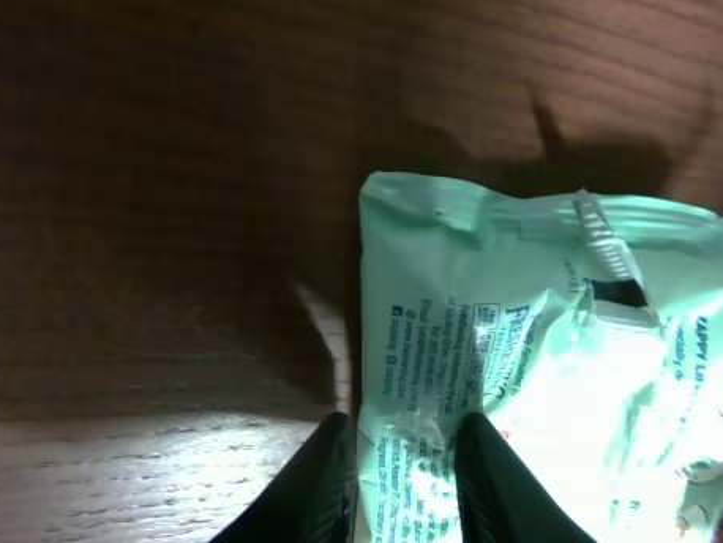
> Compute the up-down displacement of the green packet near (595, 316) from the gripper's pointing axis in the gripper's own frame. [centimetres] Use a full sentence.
In the eye-in-hand camera, the up/down gap between the gripper's aim and the green packet is 2.7 centimeters up.
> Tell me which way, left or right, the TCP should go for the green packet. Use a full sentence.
Relative to my fingers, the green packet is on my right.
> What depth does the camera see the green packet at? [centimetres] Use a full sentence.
The estimated depth of the green packet from the camera is 8.4 centimeters.
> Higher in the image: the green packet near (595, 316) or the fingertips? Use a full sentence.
In the image, the green packet near (595, 316) appears higher than the fingertips.
